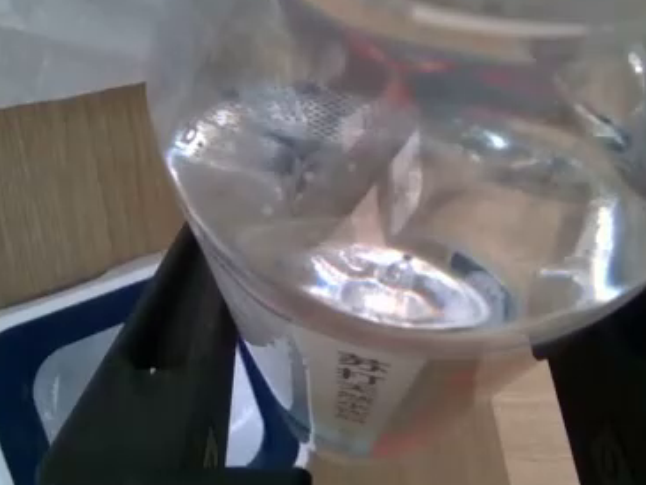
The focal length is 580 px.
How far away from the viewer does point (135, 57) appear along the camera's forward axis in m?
0.253

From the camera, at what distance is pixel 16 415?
177mm

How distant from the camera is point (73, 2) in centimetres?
22.1

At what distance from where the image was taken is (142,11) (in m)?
0.239

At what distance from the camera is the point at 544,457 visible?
39.8 centimetres

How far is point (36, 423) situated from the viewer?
0.180m

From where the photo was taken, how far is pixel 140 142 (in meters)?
0.257

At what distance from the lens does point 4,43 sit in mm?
215
